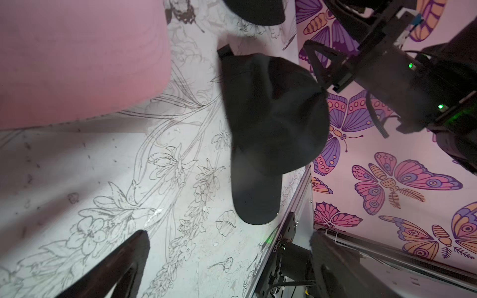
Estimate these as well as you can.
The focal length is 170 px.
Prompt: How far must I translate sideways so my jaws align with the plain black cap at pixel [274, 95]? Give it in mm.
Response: About 46 mm right.

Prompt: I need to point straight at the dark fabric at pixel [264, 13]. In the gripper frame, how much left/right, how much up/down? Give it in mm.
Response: Move 46 mm right and 136 mm up.

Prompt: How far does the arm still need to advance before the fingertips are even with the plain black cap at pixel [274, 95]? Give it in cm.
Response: 11.8 cm along the approach axis.

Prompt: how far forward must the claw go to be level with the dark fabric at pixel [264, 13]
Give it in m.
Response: Approx. 0.216 m.

